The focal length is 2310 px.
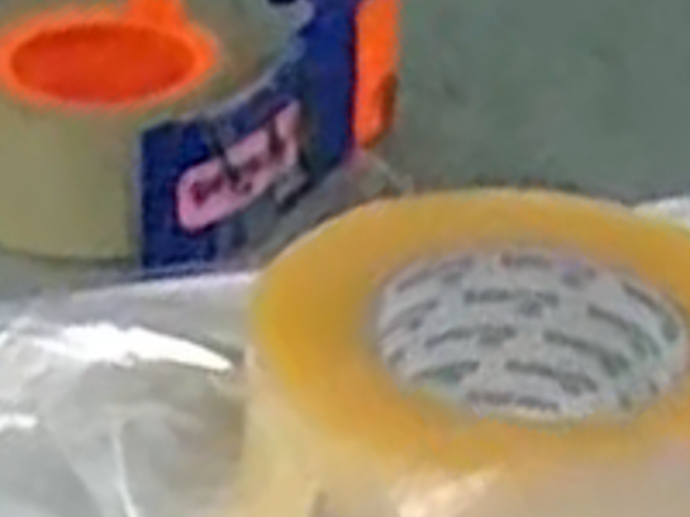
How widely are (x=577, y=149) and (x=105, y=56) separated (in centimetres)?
18.3

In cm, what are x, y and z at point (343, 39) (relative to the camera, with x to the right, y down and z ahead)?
(-0.1, -7.6, 81.1)

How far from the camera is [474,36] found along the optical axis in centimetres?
90.9

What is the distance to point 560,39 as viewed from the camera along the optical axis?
914 mm

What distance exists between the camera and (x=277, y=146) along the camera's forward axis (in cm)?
75.9

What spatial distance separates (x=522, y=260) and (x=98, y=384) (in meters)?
0.116

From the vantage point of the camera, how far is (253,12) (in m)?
0.834

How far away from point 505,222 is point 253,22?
0.251 metres

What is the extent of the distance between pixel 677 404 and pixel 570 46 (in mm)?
354

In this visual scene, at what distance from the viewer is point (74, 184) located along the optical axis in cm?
74.4

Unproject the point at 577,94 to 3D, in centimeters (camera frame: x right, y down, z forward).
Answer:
(8.7, -6.1, 88.7)

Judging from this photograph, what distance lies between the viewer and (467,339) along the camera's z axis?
23.07 inches

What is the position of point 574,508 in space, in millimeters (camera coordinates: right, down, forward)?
(55, 60, 564)

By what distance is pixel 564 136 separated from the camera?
2.849 feet

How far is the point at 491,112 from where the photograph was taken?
2.869 feet

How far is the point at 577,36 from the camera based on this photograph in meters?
0.917
